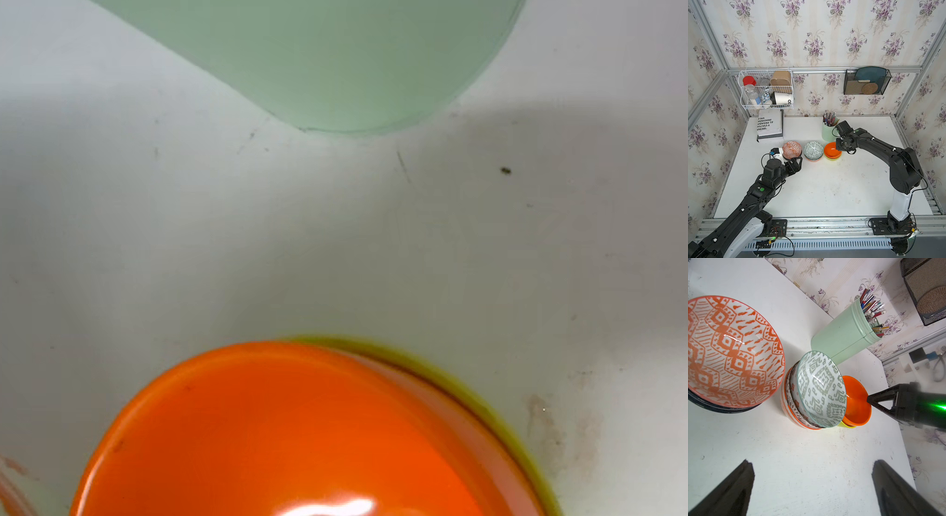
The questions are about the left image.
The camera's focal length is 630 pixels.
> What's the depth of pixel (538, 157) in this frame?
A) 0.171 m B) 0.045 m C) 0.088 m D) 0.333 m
A)
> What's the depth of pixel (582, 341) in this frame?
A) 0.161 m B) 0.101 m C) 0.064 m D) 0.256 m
A)
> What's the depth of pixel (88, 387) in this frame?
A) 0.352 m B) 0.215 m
B)
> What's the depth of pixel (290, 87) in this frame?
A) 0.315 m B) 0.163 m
B)
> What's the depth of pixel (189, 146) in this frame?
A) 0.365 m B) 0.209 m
B)
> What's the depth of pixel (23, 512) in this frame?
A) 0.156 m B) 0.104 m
A)
